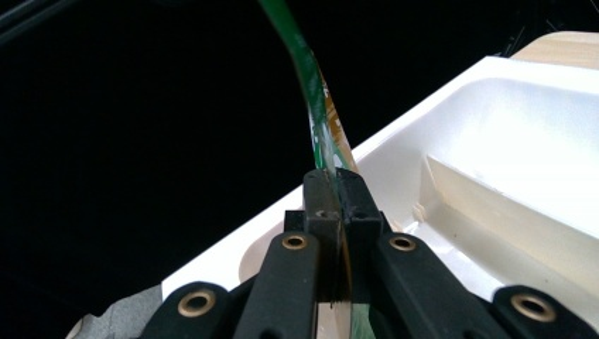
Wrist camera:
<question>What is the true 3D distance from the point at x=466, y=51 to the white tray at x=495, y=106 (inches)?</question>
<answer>39.1 inches</answer>
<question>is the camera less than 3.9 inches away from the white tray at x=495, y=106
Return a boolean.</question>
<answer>false</answer>
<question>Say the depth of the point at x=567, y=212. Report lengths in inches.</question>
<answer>8.6 inches</answer>
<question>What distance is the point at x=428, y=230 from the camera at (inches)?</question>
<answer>10.0 inches</answer>
